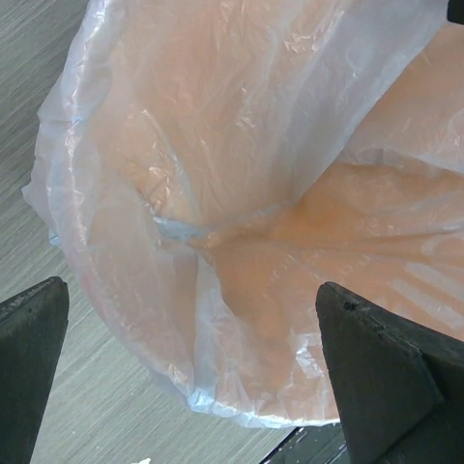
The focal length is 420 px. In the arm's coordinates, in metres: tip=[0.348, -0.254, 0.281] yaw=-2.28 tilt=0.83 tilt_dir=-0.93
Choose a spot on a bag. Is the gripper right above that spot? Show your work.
Bag: at (227, 188)
Spot straight below the gripper: (132, 234)
Gap right in the image: about 0.078 m
Gap up in the image: about 0.043 m
Image right, in the arm's axes = (cos(yaw), sin(yaw)) = (cos(-2.28), sin(-2.28)) = (-0.651, -0.759)
Image up, in the arm's axes = (-sin(yaw), cos(yaw)) = (0.759, -0.651)
Move = gap right * image right + gap up * image up = 0.078 * (-0.651, -0.759) + 0.043 * (0.759, -0.651) = (-0.018, -0.087) m
Goal = tip + move = (0.348, -0.254) + (-0.018, -0.087) = (0.330, -0.341) m
Distance to move = sqrt((-0.018)^2 + (-0.087)^2) = 0.089 m
Lined up (within 0.02 m)? 0.089 >= 0.02, so no
